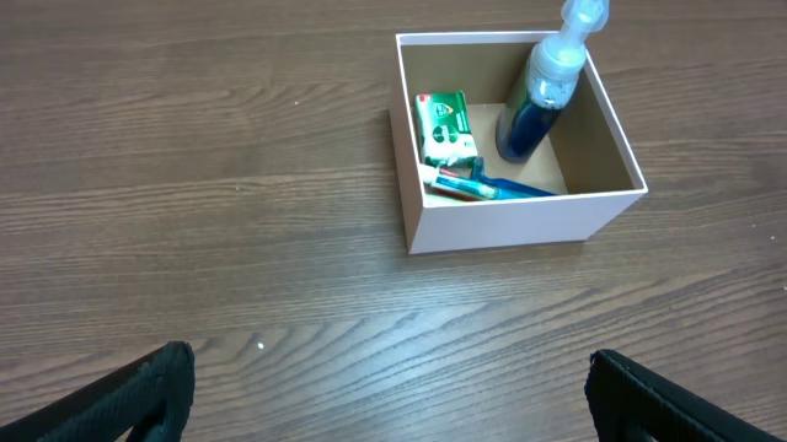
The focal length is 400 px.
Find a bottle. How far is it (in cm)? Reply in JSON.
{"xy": [542, 92], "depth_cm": 35.9}
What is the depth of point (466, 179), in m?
0.40
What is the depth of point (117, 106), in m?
0.44
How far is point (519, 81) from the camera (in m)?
0.39
